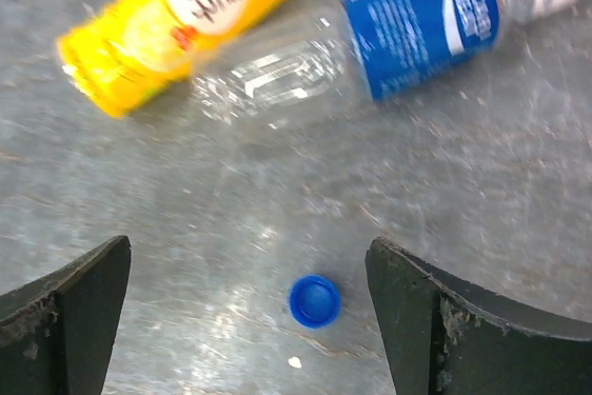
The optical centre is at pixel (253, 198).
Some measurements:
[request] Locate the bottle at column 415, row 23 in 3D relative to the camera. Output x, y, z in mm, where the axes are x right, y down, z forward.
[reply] 83, -89, 209
